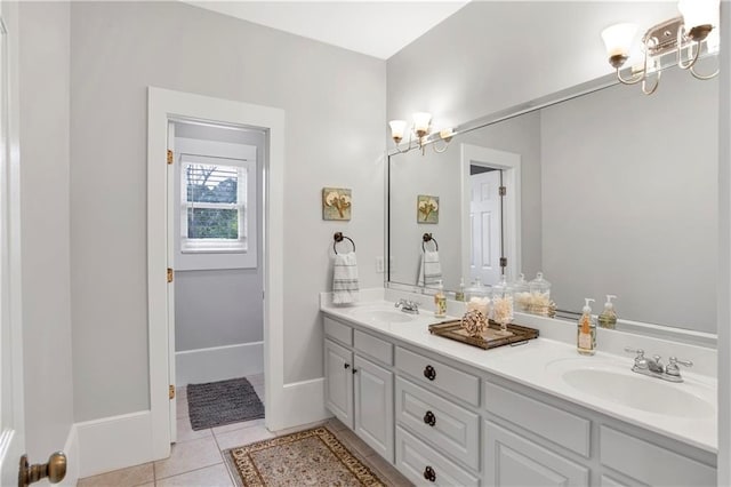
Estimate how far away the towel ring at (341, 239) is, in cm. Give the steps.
Edge pixels: (332, 244), (355, 244)
Physical size ≈ 17.0 cm
Size in the image = 355 − 332 = 23 px
Focal length ≈ 400 px
Distance = focal length × physical size / size in the image = 400 × 17.0 / 23 = 295.7 cm
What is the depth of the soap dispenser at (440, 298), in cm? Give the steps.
Edge pixels: (440, 279), (440, 318)
Physical size ≈ 24.2 cm
Size in the image = 318 − 279 = 39 px
Distance = focal length × physical size / size in the image = 400 × 24.2 / 39 = 248.2 cm
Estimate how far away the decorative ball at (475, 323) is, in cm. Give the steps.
Edge pixels: (475, 309), (475, 337)
Physical size ≈ 13.5 cm
Size in the image = 337 − 309 = 28 px
Distance = focal length × physical size / size in the image = 400 × 13.5 / 28 = 192.9 cm
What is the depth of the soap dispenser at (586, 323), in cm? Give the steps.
Edge pixels: (587, 297), (586, 354)
Physical size ≈ 23.6 cm
Size in the image = √((587 − 586)² + (354 − 297)²) = 57 px
Distance = focal length × physical size / size in the image = 400 × 23.6 / 57 = 165.6 cm
